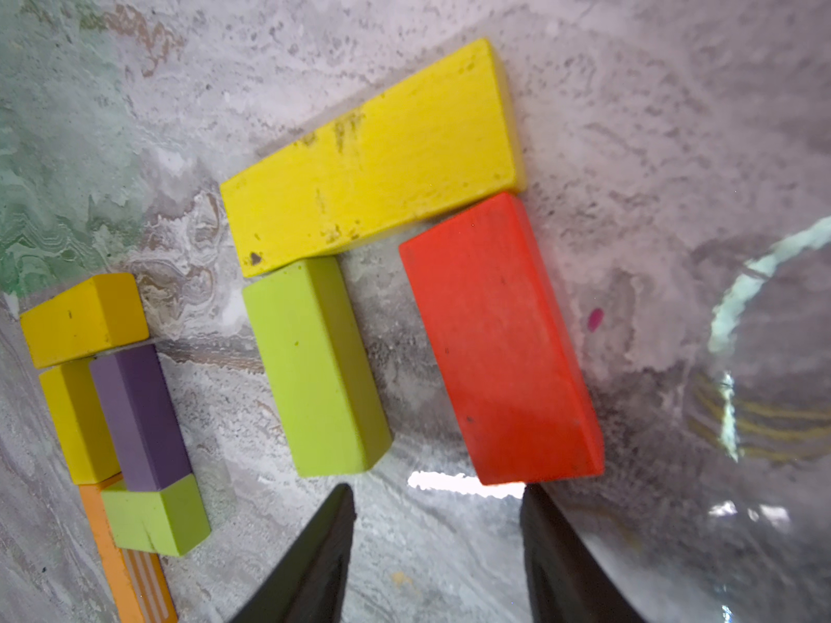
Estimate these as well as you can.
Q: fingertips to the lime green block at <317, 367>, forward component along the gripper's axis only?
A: Approx. 2.2 cm.
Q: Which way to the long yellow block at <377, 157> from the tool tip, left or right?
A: Confirmed: left.
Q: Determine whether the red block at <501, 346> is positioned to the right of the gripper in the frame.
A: Yes.
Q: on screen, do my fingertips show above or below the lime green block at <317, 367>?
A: In the camera image, the fingertips are below the lime green block at <317, 367>.
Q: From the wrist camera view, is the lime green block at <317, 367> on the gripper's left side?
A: Yes.
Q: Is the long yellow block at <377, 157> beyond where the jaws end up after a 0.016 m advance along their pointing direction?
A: Yes.
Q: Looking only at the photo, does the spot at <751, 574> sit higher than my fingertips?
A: No.
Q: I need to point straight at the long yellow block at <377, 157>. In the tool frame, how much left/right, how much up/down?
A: Shift 1.4 cm to the left and 8.0 cm up.
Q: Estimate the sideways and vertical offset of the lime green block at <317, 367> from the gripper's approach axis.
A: The in-plane displacement from the gripper axis to the lime green block at <317, 367> amounts to 3.5 cm to the left and 2.7 cm up.
